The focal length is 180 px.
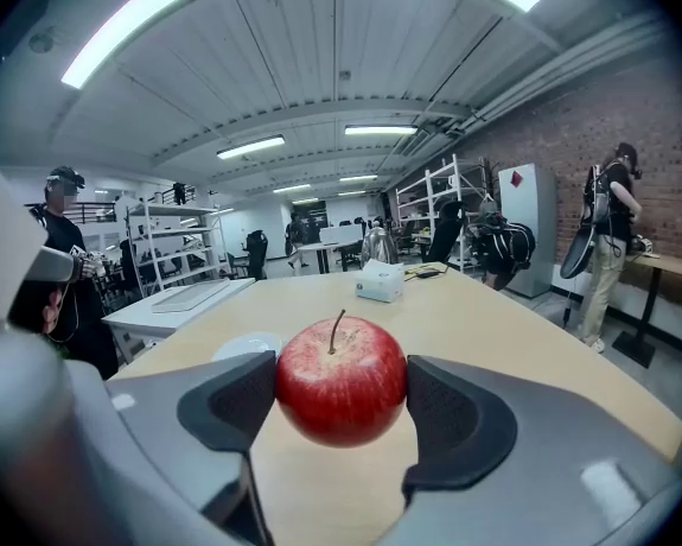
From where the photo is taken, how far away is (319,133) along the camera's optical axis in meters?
2.889

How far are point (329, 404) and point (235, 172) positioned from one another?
5266 millimetres

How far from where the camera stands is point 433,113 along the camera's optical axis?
201.1cm

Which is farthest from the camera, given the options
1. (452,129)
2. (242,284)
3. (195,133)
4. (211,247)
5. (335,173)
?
(335,173)

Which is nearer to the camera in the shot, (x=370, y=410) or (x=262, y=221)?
(x=370, y=410)

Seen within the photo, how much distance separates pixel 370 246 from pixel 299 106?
2.724m

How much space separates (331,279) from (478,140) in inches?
143.55

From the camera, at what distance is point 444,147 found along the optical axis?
305.8cm

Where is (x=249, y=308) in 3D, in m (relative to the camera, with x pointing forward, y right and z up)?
(0.594, -0.324, -0.126)

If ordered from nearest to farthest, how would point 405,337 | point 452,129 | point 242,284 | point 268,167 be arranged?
point 405,337 → point 242,284 → point 452,129 → point 268,167

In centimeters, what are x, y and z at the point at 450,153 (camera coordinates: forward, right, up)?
(303.3, 233.5, 253.5)

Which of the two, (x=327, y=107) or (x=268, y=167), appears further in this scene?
(x=268, y=167)

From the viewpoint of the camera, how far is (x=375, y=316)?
0.446 meters

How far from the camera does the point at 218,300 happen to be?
0.698 metres

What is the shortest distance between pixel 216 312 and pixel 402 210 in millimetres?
4791

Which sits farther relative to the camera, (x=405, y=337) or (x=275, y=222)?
(x=275, y=222)

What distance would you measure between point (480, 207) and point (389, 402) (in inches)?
120.16

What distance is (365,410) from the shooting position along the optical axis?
0.220 feet

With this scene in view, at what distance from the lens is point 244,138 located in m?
2.498

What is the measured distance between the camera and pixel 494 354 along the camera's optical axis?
0.783ft

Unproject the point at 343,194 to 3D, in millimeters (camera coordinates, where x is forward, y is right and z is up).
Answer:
(5012, 68, 2329)

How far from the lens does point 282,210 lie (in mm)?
4967

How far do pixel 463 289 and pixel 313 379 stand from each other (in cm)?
59.2
